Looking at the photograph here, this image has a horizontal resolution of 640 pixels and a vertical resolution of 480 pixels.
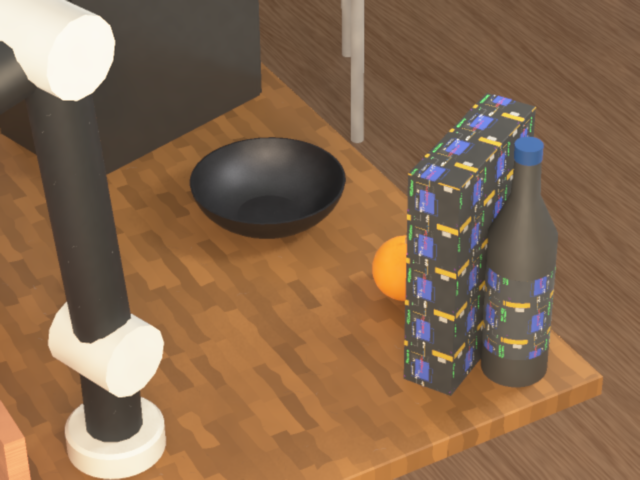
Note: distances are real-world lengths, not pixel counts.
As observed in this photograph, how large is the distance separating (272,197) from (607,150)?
1733mm

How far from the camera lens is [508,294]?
6.330 ft

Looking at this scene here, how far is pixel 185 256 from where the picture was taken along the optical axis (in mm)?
2212

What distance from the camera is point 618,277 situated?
11.537ft

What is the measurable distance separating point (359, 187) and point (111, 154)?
33.2 cm

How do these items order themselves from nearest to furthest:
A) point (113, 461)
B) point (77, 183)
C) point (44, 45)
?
point (44, 45) < point (77, 183) < point (113, 461)

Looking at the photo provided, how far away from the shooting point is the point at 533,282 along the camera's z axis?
6.291 feet

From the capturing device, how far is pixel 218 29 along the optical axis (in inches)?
94.68

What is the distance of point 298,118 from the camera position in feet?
8.115

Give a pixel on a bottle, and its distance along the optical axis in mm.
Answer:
(520, 277), 1912 mm

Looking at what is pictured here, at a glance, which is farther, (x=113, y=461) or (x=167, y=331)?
(x=167, y=331)

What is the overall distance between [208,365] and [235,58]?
0.573 meters

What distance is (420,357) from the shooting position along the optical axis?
198.4 cm

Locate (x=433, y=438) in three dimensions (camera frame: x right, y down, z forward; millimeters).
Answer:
(124, 216, 1935)

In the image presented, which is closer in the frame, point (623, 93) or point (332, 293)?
point (332, 293)

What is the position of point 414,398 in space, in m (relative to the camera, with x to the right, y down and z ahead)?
(0.106, 0.178, 1.989)

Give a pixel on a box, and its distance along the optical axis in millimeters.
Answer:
(456,239), 1865 millimeters

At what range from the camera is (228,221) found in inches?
85.92

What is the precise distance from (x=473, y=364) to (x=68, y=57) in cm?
67.5
